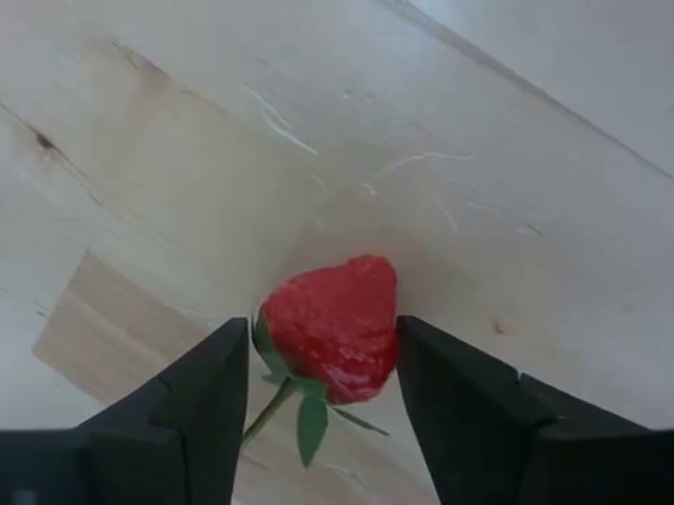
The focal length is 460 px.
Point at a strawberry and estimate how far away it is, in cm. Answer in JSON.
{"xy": [326, 331], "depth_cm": 9.3}
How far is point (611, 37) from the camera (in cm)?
9.8
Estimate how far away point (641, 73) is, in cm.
9.8
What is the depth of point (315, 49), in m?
0.108
